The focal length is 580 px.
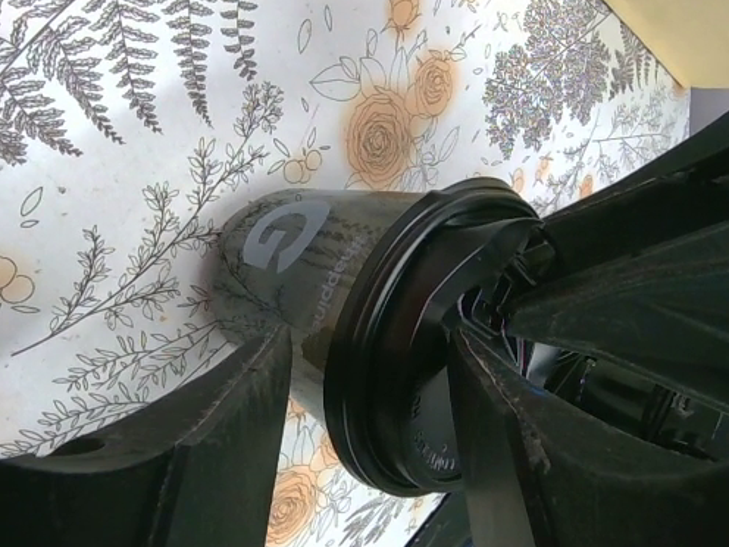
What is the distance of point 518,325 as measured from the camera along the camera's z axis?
0.536 ft

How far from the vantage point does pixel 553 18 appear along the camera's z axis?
0.32 metres

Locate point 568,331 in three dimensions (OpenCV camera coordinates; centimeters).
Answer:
(5.7, 1.6, 16.1)

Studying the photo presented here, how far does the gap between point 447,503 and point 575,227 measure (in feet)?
0.86

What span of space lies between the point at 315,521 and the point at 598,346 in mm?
182

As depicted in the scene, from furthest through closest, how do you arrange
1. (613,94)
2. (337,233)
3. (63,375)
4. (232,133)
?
(613,94)
(232,133)
(63,375)
(337,233)

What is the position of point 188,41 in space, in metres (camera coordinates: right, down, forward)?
(-0.055, -0.073, 0.182)

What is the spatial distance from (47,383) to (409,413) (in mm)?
115

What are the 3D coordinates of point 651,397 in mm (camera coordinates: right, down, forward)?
(208, 90, 411)

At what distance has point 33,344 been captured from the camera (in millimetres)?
171

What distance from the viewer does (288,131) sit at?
0.710ft

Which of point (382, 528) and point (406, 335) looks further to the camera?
point (382, 528)

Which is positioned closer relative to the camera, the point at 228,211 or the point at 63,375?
the point at 63,375

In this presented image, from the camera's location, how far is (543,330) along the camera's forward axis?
0.16 metres

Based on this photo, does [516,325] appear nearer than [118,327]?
Yes

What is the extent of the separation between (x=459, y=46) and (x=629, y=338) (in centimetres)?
17.2

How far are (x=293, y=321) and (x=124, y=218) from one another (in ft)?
0.23

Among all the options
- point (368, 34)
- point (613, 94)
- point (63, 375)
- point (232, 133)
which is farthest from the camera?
point (613, 94)

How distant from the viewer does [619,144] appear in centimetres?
42.5

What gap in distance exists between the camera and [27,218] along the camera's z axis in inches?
6.38

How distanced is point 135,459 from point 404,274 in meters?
0.08

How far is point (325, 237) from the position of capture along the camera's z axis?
0.16 meters

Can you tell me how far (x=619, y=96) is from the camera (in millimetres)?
407
